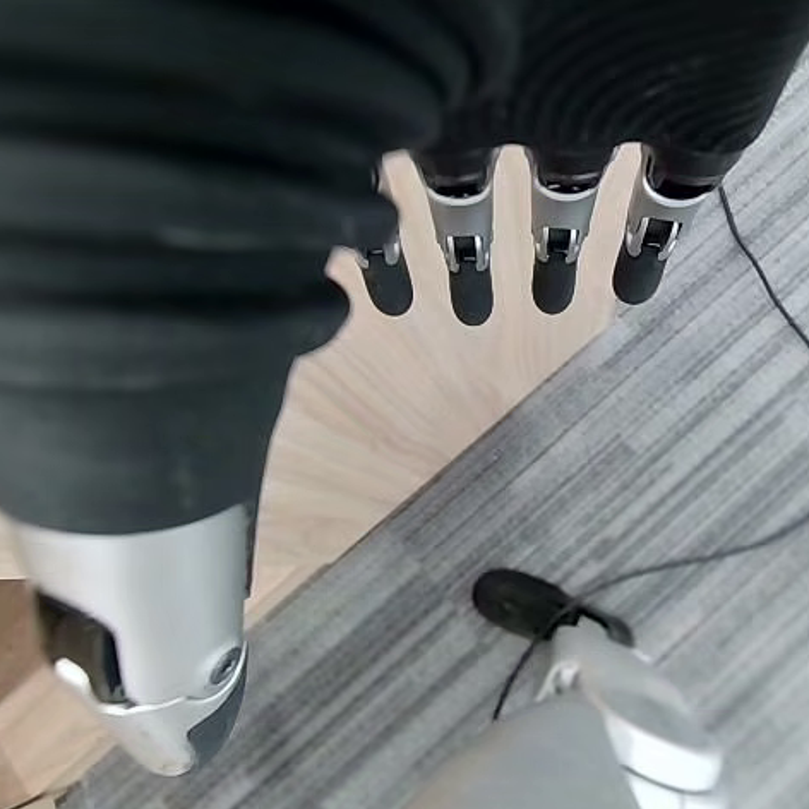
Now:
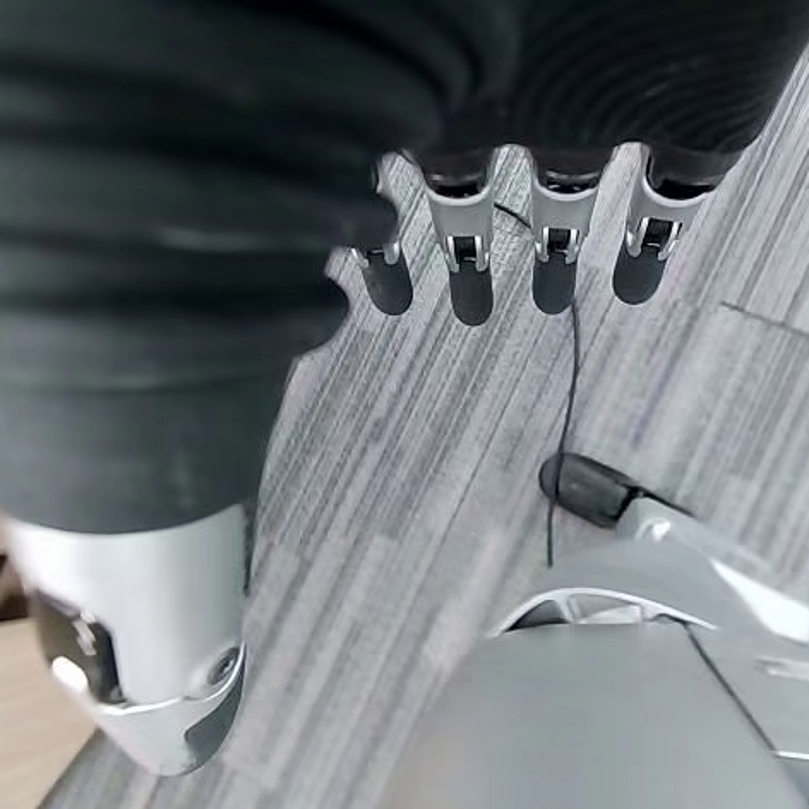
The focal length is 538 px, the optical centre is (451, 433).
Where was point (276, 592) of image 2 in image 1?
[445, 662]
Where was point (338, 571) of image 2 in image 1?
[515, 671]
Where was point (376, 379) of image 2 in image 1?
[624, 498]
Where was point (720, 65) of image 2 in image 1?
on the gripper
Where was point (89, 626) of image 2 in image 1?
on the gripper
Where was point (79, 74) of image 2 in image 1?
on the gripper
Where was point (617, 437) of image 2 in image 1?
out of view
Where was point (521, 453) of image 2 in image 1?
[749, 641]
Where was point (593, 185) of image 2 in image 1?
on the gripper
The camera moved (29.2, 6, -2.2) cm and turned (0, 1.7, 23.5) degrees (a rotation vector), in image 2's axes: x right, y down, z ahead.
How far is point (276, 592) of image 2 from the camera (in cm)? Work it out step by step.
In image 1: (445, 662)
Lens distortion: small
With the camera's turn undone = (445, 662) rotated by (0, -1.7, -23.5) degrees = (521, 648)
Shift in x = 521 − 276 = 245 px
Pixels from centre = 521 − 451 = 70 px
Depth = (focal length × move right − pixels from centre × move ahead) / shift = (538 × 29.2 − 70 × (-2.2)) / 245 = (15709.6 − (-154)) / 245 = 15863.6 / 245 = 64.7 cm
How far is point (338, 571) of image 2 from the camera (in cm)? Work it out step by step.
In image 1: (515, 671)
Lens distortion: small
With the camera's turn undone = (515, 671) rotated by (0, -1.7, -23.5) degrees = (588, 628)
Shift in x = 588 − 338 = 250 px
Pixels from centre = 588 − 451 = 137 px
Depth = (focal length × move right − pixels from centre × move ahead) / shift = (538 × 29.2 − 137 × (-2.2)) / 250 = (15709.6 − (-301.4)) / 250 = 16011 / 250 = 64.0 cm
